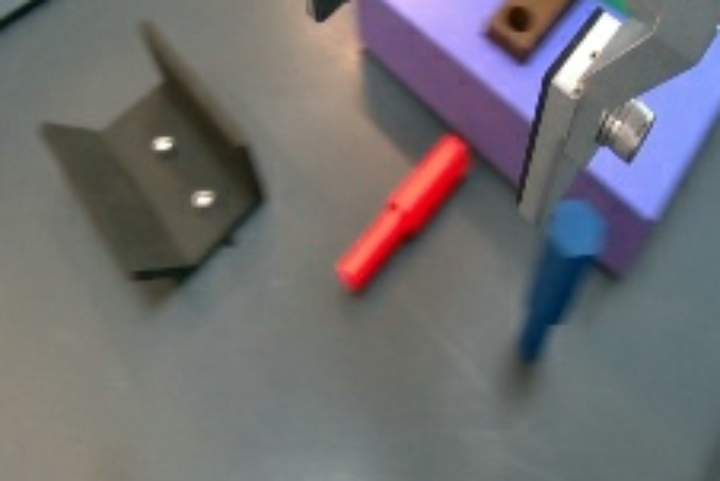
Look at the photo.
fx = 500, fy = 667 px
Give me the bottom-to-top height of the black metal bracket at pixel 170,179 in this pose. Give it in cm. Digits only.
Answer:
4.8
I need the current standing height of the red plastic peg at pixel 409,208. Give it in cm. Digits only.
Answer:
2.2
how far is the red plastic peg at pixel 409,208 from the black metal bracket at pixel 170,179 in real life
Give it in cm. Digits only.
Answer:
16.5
